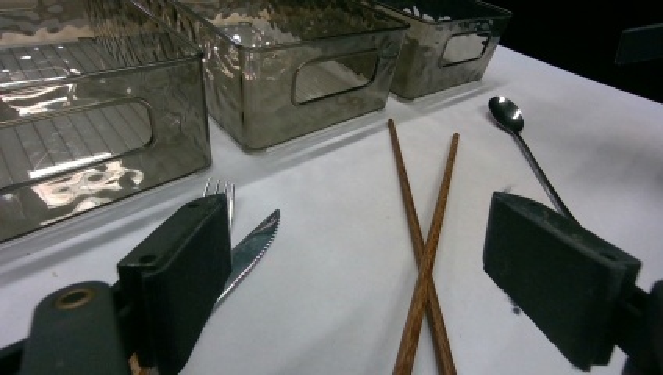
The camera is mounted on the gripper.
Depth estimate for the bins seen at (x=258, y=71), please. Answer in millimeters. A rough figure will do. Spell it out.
two hundred five millimetres
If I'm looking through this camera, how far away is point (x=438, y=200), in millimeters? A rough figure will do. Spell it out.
two hundred thirty-two millimetres
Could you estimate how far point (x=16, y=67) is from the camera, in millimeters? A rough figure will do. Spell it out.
two hundred eighty-nine millimetres
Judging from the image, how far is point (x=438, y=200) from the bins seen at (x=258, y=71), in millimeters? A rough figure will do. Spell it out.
one hundred forty-four millimetres
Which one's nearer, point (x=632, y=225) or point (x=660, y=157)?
point (x=632, y=225)
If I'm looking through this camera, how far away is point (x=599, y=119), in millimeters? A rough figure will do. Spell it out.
three hundred seventy-eight millimetres
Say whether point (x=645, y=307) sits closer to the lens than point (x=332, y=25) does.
yes
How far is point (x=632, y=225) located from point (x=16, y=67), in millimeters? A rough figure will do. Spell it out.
five hundred five millimetres
